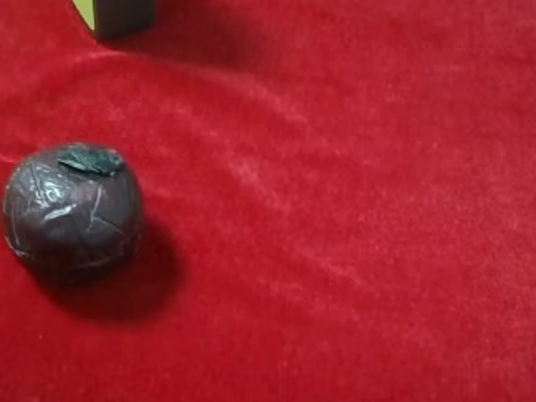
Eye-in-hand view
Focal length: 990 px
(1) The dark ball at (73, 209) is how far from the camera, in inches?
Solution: 15.4 inches.
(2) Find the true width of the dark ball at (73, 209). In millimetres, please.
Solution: 56 millimetres.
